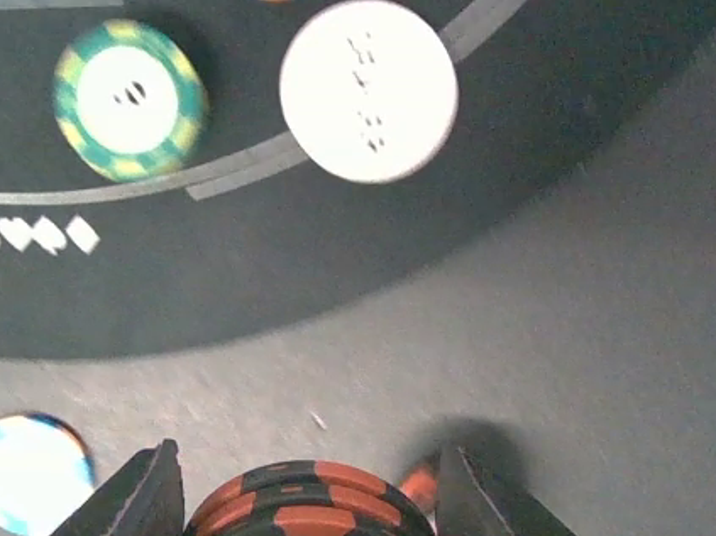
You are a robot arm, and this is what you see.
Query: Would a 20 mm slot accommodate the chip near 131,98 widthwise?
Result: No.
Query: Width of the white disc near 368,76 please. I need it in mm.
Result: About 47 mm.
